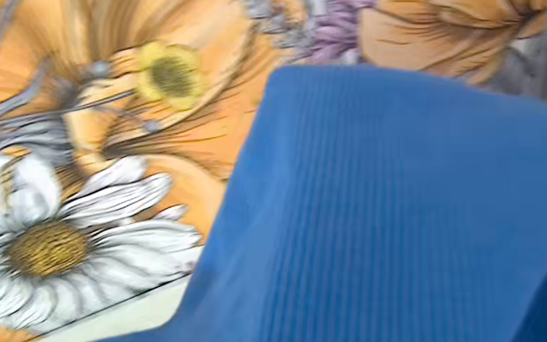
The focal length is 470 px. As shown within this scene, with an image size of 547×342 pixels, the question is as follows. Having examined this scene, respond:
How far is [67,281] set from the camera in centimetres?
57.9

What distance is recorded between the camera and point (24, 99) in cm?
40.2

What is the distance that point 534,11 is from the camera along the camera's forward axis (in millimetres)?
452

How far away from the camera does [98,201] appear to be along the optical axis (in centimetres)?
49.5

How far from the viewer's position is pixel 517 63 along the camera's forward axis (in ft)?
1.604

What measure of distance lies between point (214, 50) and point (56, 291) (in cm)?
37.1

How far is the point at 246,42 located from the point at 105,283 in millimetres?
359

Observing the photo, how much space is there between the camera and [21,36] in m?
0.370

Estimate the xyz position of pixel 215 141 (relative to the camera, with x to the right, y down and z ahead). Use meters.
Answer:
(-0.056, -0.022, 0.474)

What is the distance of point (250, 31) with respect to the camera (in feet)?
1.330

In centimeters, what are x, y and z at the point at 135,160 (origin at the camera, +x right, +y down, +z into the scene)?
(-13.4, -0.4, 46.9)

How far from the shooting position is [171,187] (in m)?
0.505

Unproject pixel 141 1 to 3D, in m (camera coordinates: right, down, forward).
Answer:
(-0.095, -0.110, 0.371)

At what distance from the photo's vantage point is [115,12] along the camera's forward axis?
37.3 cm
